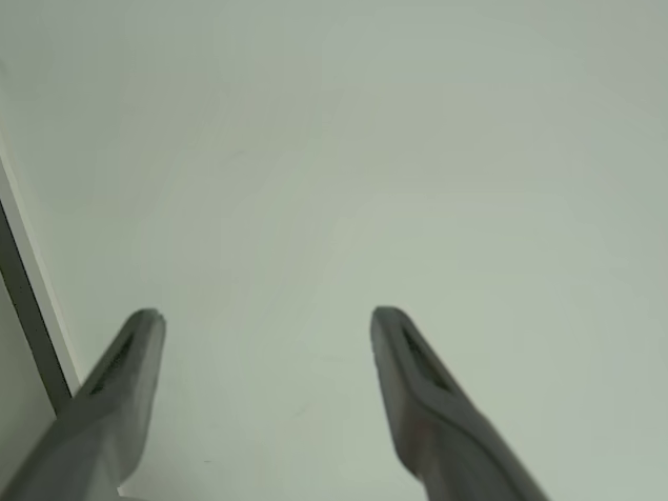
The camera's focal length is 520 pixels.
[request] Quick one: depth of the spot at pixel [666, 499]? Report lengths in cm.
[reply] 93.3 cm
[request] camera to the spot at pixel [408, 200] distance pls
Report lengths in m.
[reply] 0.684 m
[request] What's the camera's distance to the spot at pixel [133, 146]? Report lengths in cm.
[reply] 63.5 cm
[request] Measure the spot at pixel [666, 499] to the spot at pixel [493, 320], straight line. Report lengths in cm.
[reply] 50.6 cm
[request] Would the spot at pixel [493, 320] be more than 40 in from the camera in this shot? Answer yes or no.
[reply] No
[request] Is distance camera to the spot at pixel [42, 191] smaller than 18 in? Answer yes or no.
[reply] No
